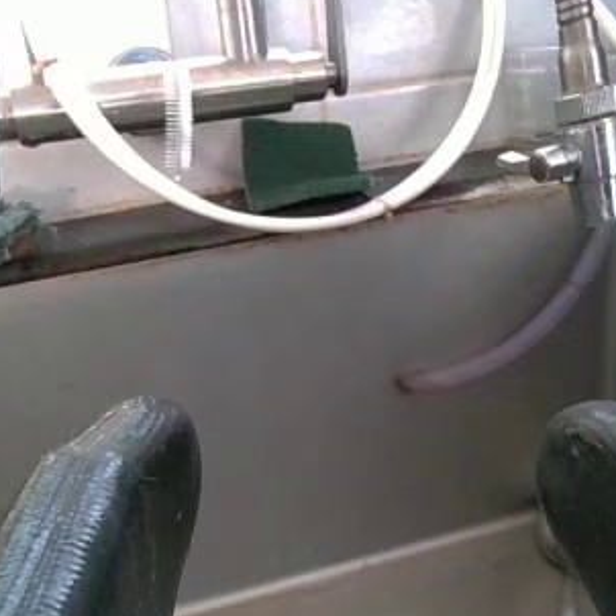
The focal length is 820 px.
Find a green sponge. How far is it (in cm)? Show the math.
Pixel: (300, 162)
Edge pixels: (243, 167), (360, 167)
Size in the image = 360 - 243 = 117 px
Actual size ≈ 6.2 cm
Depth = focal length · actual size / size in the image = 820 · 6.2 / 117 = 43.5 cm
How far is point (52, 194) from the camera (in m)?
0.430
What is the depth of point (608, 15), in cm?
39.2
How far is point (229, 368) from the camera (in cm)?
42.3
